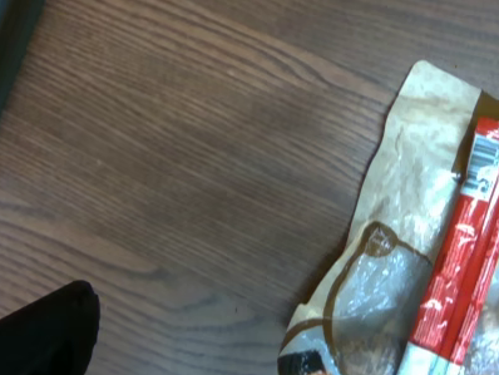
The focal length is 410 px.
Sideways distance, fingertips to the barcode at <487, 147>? right: 9.4 centimetres
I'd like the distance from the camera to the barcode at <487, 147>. 21.3 centimetres
